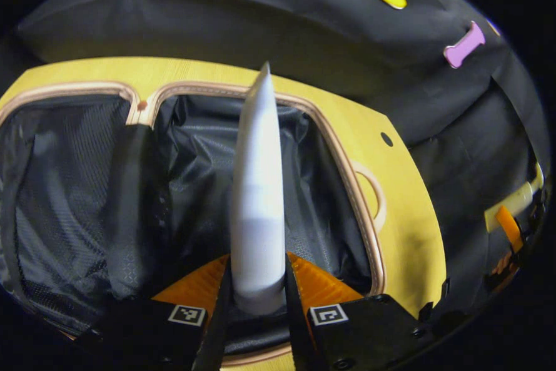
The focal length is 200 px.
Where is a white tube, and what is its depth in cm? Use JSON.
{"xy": [256, 208], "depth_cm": 10.7}
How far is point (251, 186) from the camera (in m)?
0.111
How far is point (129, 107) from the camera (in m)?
0.158
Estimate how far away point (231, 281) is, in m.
0.104
